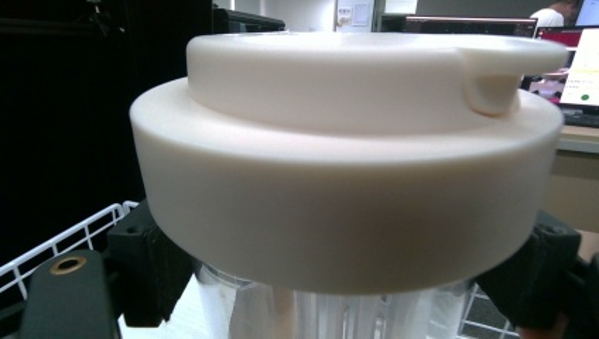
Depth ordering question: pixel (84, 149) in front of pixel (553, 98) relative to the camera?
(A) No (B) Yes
(B)
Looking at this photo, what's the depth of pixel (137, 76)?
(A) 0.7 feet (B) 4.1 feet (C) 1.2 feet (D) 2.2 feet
(B)
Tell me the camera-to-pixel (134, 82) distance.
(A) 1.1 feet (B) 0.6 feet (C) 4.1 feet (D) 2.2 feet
(C)
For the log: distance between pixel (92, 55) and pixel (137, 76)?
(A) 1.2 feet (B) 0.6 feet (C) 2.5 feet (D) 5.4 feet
(B)
